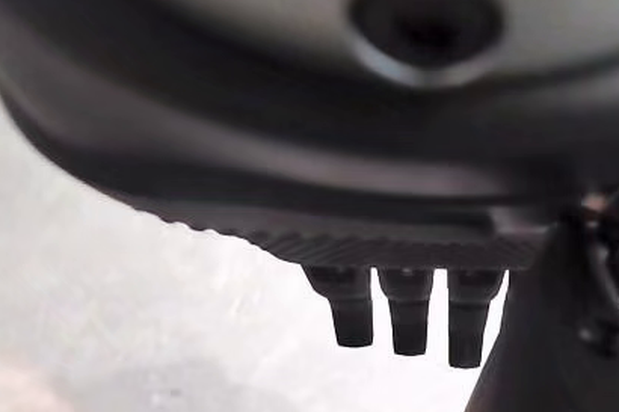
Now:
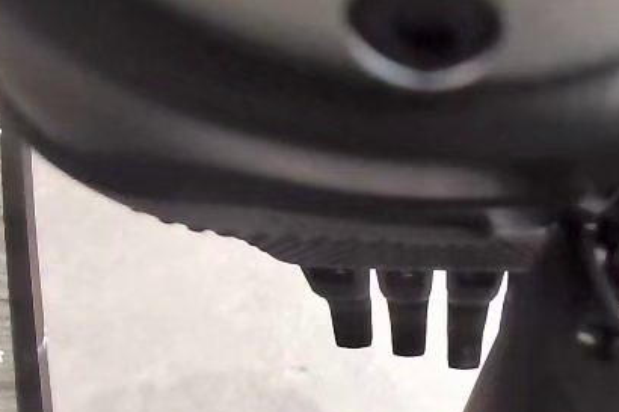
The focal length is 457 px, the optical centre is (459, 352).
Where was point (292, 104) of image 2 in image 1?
on the gripper
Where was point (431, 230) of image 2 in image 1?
on the gripper
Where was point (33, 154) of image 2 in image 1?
hidden
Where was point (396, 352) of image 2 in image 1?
on the gripper
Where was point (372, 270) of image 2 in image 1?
on the gripper
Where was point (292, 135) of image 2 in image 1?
on the gripper
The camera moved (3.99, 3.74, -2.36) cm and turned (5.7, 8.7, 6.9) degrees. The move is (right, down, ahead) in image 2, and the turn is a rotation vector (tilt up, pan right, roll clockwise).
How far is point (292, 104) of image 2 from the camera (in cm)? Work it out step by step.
Same point in image 1: it moves with the camera, so can't triangulate
Depth by eye ≈ 4.5 cm
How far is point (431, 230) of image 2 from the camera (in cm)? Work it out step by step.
Same point in image 1: it moves with the camera, so can't triangulate
Depth by eye ≈ 6.0 cm
